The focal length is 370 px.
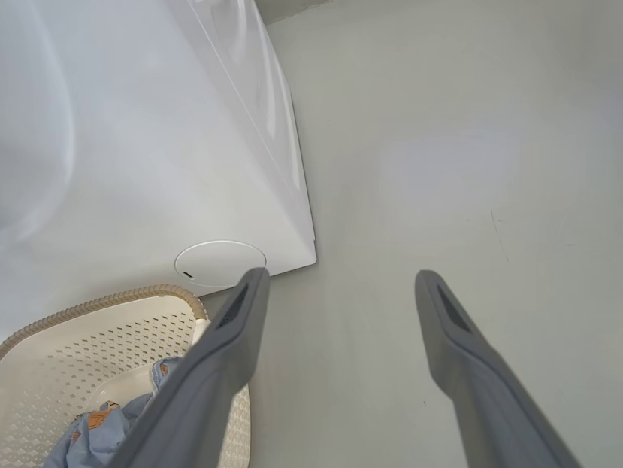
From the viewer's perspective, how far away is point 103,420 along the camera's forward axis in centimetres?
40.3

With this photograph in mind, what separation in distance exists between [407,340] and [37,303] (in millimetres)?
453

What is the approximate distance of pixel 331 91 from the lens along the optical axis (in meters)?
0.684

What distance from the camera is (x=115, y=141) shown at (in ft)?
0.949

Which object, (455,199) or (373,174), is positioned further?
(373,174)

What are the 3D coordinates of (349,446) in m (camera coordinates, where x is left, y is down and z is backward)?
(-0.040, 0.217, -0.379)

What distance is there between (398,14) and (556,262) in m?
0.618

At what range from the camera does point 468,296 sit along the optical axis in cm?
41.2

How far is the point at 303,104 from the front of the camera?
2.273 feet

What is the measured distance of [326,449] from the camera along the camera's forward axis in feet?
1.265

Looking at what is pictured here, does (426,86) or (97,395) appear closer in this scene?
(97,395)

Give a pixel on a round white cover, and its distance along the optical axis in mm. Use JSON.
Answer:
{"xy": [219, 264], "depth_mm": 460}

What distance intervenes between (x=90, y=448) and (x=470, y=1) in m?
0.933

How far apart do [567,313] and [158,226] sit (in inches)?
17.00

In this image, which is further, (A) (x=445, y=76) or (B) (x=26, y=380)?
(A) (x=445, y=76)

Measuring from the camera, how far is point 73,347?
45.0cm

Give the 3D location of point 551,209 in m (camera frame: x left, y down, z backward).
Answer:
(-0.295, -0.030, -0.429)

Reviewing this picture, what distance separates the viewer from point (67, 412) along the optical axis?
1.551 ft
